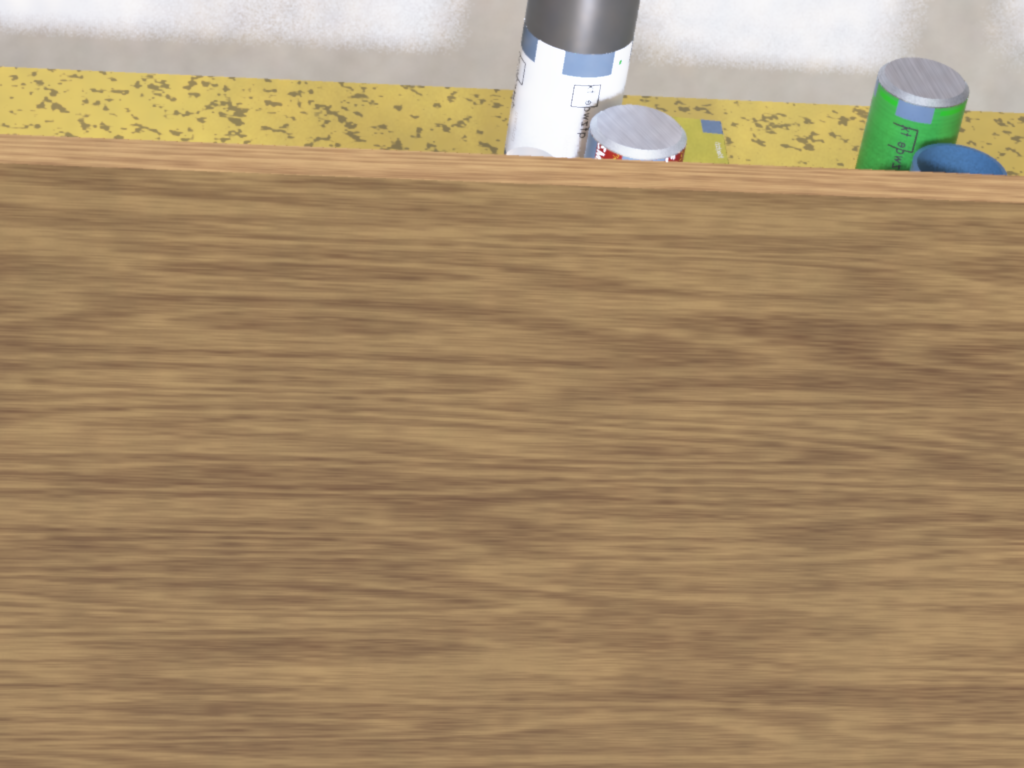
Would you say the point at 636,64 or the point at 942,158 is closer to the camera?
the point at 942,158

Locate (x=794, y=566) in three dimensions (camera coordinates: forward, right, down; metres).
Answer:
(1.176, 0.120, 0.077)

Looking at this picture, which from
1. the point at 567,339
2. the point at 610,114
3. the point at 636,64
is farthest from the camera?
the point at 636,64

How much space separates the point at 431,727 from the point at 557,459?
0.153m

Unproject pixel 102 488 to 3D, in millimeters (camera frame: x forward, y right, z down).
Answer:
(1100, -163, 41)

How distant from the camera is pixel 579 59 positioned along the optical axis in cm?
187.3

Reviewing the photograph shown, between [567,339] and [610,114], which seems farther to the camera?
[610,114]

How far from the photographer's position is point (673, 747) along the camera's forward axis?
4.041 ft

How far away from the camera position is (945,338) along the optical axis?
1112 mm

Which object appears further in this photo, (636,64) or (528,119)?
(636,64)

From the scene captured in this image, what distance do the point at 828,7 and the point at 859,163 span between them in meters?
0.355

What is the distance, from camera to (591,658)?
1.192m

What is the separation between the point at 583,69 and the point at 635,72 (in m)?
0.462

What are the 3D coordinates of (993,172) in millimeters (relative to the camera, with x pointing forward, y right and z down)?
(1939, 337, -148)

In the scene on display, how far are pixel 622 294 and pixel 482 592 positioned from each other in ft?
0.518

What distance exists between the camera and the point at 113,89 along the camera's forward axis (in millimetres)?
2042

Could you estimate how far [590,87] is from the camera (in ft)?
6.193

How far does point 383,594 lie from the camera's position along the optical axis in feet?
3.785

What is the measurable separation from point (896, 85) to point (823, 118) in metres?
0.198

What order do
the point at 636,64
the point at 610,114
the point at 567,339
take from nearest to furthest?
the point at 567,339 → the point at 610,114 → the point at 636,64

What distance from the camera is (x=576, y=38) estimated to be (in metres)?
1.864

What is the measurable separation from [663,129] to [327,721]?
760 mm

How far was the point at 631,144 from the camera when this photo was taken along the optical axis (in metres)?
1.838
